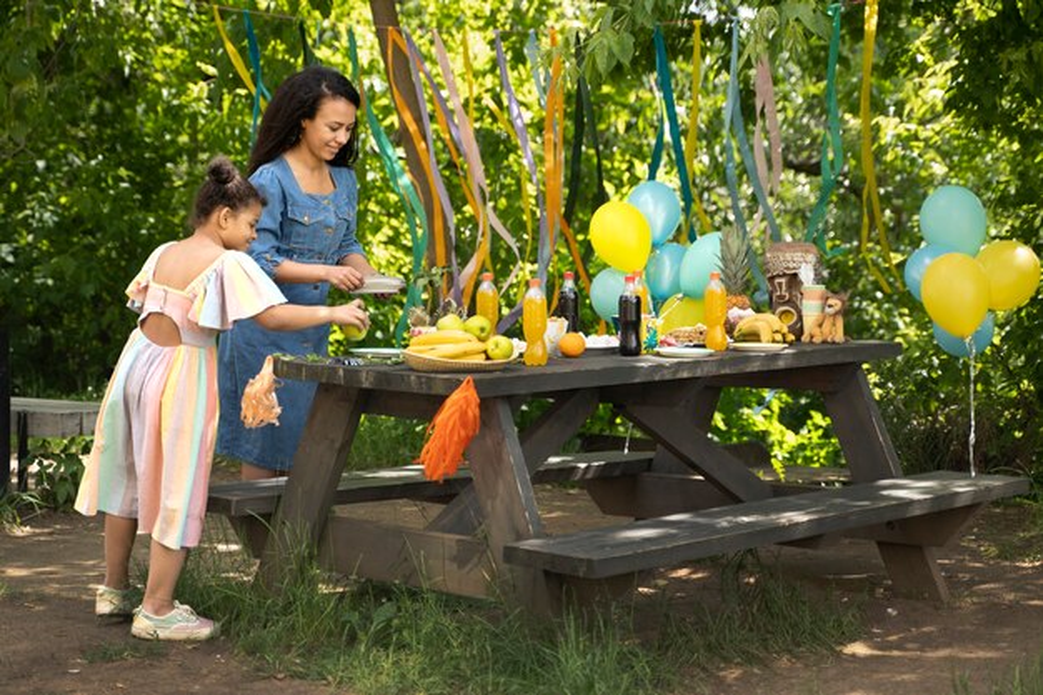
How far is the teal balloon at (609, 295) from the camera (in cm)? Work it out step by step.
Opposite edges: (610, 268), (600, 318)
Actual size ≈ 19.1 cm
Size in the image = √((610 - 600)² + (318 - 268)²) = 51 px
Focal length ≈ 1690 px
Depth = focal length × actual size / size in the image = 1690 × 19.1 / 51 = 632.9 cm
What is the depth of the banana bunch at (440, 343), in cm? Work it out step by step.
Opposite edges: (406, 348), (485, 348)
Actual size ≈ 21.9 cm
Size in the image = 485 - 406 = 79 px
Depth = focal length × actual size / size in the image = 1690 × 21.9 / 79 = 468.5 cm
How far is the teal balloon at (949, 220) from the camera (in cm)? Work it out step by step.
Opposite edges: (954, 185), (954, 251)
Actual size ≈ 23.3 cm
Size in the image = 251 - 185 = 66 px
Depth = focal length × actual size / size in the image = 1690 × 23.3 / 66 = 596.6 cm
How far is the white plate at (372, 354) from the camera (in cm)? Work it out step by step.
Opposite edges: (348, 351), (403, 353)
Actual size ≈ 16.5 cm
Size in the image = √((403 - 348)² + (353 - 351)²) = 55 px
Depth = focal length × actual size / size in the image = 1690 × 16.5 / 55 = 507.0 cm
